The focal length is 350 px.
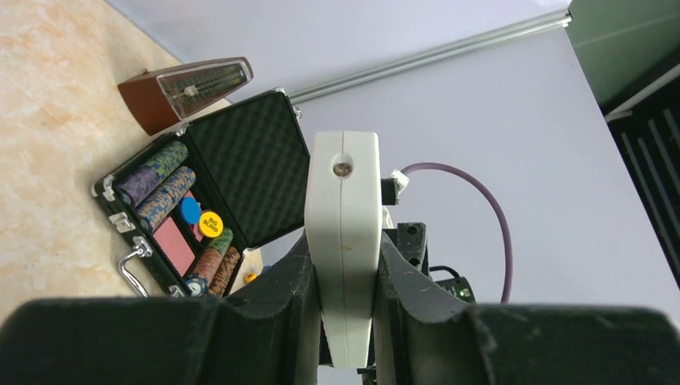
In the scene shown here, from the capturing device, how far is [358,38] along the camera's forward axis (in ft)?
2.807

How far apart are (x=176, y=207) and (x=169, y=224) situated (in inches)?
1.82

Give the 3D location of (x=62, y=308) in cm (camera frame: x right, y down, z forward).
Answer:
(-2.7, 1.1, 3.3)

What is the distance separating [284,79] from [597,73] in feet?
6.708

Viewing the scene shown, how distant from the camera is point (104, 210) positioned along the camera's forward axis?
0.462m

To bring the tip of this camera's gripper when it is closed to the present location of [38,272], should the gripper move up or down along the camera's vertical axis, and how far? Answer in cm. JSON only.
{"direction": "down", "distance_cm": 6.7}

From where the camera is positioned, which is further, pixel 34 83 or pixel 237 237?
pixel 237 237

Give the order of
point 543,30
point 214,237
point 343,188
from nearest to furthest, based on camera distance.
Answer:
point 343,188
point 214,237
point 543,30

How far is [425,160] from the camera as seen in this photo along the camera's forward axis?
0.942 metres

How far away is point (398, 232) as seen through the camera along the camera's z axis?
0.855 feet

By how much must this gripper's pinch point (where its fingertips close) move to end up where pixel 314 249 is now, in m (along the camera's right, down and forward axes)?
(-0.009, -0.004, -0.054)

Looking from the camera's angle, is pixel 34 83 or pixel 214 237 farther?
pixel 214 237

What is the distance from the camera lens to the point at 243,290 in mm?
88

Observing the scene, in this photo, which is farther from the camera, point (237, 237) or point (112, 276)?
point (237, 237)

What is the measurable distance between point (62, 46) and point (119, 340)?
0.615 m

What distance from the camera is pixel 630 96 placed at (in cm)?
227.4

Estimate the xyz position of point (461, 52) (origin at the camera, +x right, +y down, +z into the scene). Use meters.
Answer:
(0.323, -0.391, 0.962)

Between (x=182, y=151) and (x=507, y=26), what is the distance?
34.41 inches

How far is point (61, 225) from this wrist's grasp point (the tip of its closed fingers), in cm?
42.8

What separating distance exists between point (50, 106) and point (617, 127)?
316.0 centimetres

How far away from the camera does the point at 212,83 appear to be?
57.4cm

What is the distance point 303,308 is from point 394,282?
26 millimetres

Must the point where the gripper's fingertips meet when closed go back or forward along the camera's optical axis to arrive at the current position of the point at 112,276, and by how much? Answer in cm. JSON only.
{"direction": "forward", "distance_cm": 31.1}

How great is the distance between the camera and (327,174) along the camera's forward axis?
0.313 ft

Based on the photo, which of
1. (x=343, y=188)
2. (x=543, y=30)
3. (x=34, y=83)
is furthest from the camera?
(x=543, y=30)

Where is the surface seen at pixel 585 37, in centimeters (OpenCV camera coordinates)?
(123.4, -79.8, 175.9)

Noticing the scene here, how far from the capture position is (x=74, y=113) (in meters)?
0.464
